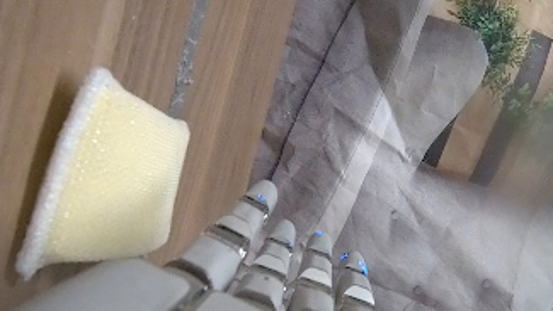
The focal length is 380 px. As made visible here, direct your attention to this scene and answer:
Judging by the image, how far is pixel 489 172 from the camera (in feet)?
1.583

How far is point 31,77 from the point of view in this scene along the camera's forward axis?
0.160 metres

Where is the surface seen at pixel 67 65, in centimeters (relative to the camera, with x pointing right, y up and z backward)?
(-7.9, 3.0, -17.5)

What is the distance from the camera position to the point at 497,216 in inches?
19.00

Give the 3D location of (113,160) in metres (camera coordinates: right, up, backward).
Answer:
(-0.067, -0.004, -0.180)

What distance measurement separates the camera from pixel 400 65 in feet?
1.678

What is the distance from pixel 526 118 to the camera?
0.458m

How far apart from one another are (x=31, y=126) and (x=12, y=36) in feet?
0.096

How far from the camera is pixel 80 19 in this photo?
7.01 inches

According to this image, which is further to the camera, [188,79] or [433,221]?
[433,221]

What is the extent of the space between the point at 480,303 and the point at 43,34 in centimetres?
51.6

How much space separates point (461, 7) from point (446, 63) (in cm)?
6.3

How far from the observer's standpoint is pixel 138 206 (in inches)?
7.96

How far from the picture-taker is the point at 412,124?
1.681ft

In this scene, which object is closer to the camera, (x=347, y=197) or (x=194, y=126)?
(x=194, y=126)

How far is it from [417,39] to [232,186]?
29.2 cm

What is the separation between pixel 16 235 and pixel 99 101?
58 millimetres

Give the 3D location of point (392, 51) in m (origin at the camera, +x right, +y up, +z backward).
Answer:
(0.156, 0.126, -0.514)

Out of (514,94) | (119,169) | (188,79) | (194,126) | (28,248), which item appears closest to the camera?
(28,248)

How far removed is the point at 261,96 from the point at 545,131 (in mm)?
364

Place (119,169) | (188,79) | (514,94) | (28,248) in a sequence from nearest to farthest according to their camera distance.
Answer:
(28,248), (119,169), (188,79), (514,94)

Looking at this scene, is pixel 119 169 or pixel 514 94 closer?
pixel 119 169

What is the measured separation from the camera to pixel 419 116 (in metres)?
0.508
